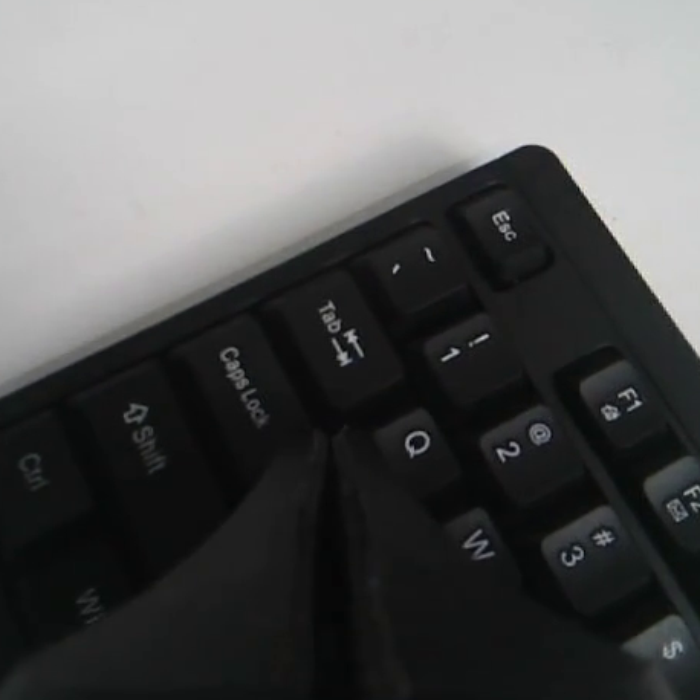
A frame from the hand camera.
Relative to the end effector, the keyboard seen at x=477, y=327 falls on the right.
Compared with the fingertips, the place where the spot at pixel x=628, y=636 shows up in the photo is lower.
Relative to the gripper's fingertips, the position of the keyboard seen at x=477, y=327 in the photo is higher.
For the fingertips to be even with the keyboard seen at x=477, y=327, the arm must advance 1 inch.
